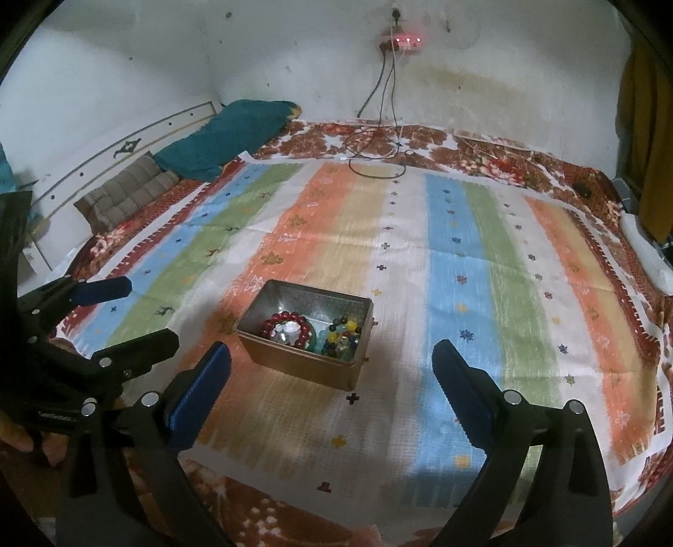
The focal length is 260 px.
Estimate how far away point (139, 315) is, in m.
0.355
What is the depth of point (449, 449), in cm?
21.2
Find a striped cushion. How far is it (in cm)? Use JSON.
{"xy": [129, 192], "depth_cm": 64.1}
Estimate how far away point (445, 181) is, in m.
0.682
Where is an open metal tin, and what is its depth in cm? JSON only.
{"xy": [302, 367], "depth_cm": 27.0}
